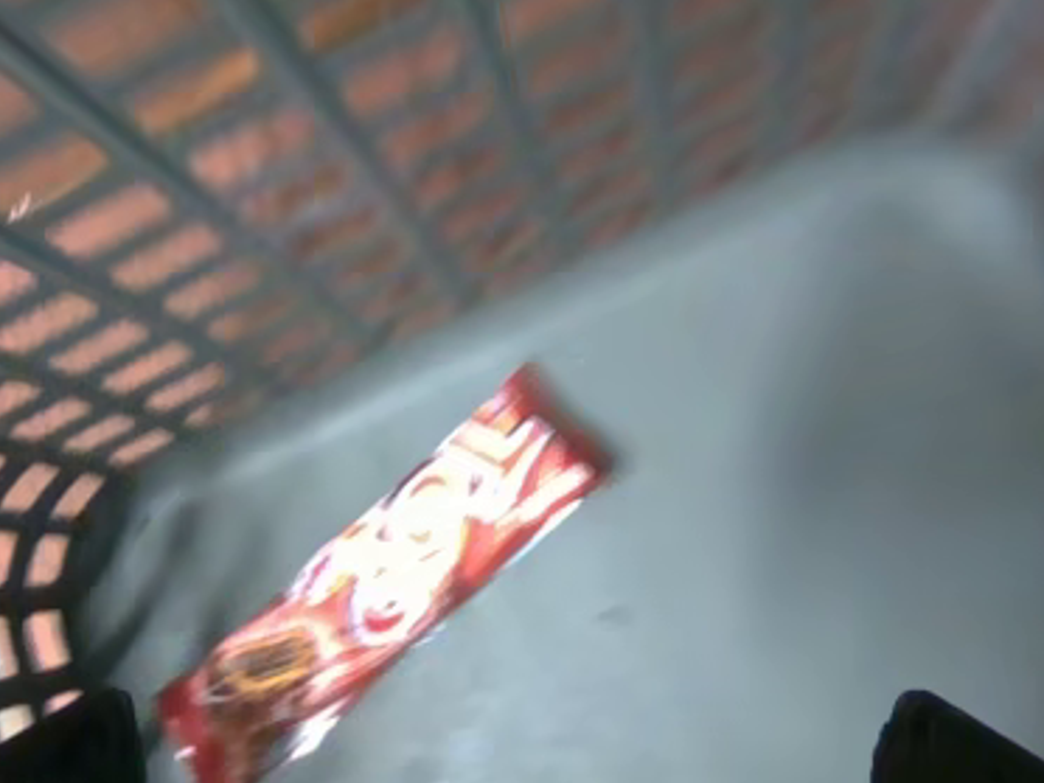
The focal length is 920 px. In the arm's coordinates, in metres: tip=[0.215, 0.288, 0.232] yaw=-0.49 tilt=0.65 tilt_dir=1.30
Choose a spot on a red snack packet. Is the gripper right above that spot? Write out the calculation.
Red snack packet: at (248, 711)
Spot straight below the gripper: (597, 631)
Gap right in the image ~ -0.112 m
Gap up in the image ~ -0.027 m
Image right, in the arm's axes = (cos(yaw), sin(yaw)) = (cos(-0.49), sin(-0.49)) = (0.882, -0.471)
Image up, in the arm's axes = (-sin(yaw), cos(yaw)) = (0.471, 0.882)
Move = gap right * image right + gap up * image up = -0.112 * (0.882, -0.471) + (-0.027) * (0.471, 0.882) = (-0.112, 0.029) m
Target = tip + move = (0.215, 0.288) + (-0.112, 0.029) = (0.103, 0.317) m
Length of the move = sqrt((-0.112)**2 + 0.029**2) = 0.116 m
Lined up (within 0.02 m)? 0.116 >= 0.02, so no
